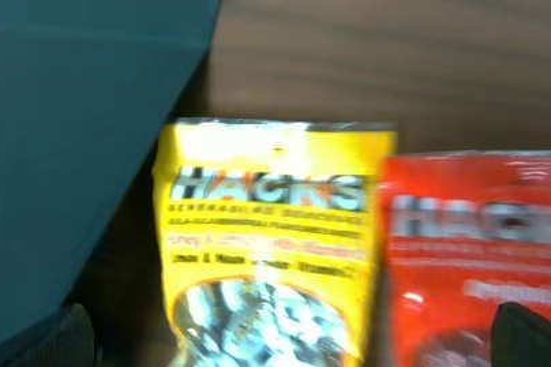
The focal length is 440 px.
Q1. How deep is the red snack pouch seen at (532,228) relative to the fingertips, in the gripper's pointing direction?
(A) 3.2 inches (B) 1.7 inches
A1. A

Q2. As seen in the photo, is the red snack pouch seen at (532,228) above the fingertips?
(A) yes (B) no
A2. A

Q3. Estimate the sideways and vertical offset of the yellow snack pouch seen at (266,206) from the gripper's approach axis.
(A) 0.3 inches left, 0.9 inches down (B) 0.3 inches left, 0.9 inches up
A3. A

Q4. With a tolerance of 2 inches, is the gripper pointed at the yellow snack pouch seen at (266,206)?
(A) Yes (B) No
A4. A

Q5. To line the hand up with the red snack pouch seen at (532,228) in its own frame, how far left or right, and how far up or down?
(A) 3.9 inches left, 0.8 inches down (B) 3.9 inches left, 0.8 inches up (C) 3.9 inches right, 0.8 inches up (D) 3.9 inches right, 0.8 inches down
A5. D

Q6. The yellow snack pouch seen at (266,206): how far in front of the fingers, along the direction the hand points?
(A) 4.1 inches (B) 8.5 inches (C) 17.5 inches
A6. A

